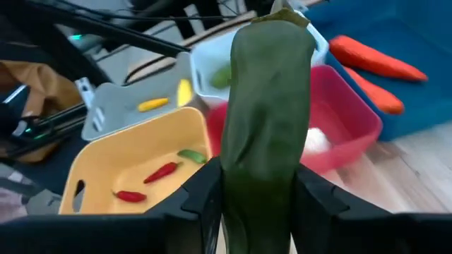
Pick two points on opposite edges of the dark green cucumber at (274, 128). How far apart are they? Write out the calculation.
True size ≈ 3.2 cm
Endpoints: (225, 123), (306, 132)
Size in the image = √((306 − 225)² + (132 − 123)²) = 81 px
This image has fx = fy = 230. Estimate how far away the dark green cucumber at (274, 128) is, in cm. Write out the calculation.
Distance from the camera = focal length × true size / size in the image = 230 × 3.2 / 81 = 9.1 cm
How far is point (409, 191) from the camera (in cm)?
25.3
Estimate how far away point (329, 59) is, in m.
0.322
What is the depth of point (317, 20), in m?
0.417
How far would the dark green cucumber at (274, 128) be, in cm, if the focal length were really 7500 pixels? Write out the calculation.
Distance from the camera = focal length × true size / size in the image = 7500 × 3.2 / 81 = 296.3 cm
